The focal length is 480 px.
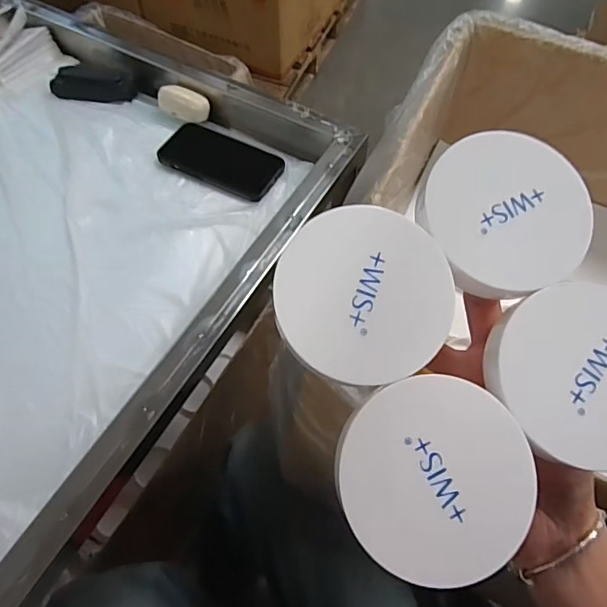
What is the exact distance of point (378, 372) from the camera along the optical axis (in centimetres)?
19.7

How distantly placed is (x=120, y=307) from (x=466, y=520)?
401 mm

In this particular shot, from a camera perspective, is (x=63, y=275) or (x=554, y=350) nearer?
(x=554, y=350)

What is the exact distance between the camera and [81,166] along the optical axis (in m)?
0.584

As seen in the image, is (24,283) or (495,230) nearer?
(495,230)

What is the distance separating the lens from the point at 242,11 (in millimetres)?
1457

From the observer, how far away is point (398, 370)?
196 millimetres

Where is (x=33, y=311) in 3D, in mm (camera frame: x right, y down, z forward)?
(-272, 7, 488)

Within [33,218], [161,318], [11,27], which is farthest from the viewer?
[11,27]

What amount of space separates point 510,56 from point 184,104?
0.417 m

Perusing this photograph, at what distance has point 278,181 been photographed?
57.5cm

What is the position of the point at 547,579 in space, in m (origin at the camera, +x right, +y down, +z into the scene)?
(0.125, 0.140, 0.247)

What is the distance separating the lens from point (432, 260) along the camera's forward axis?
0.673ft

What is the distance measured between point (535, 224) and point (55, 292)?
460mm

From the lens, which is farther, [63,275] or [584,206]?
[63,275]

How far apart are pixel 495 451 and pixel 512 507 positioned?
2.1 cm

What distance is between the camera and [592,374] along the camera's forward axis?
198mm

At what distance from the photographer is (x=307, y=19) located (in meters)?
1.617

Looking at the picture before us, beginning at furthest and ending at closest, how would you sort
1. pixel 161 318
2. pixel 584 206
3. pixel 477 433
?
pixel 161 318 → pixel 584 206 → pixel 477 433

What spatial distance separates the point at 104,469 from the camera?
0.376 meters

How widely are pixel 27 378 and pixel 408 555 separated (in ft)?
1.324

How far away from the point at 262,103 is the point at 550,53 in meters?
0.354

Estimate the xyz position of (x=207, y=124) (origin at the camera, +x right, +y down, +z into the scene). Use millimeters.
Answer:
(-128, -241, 631)
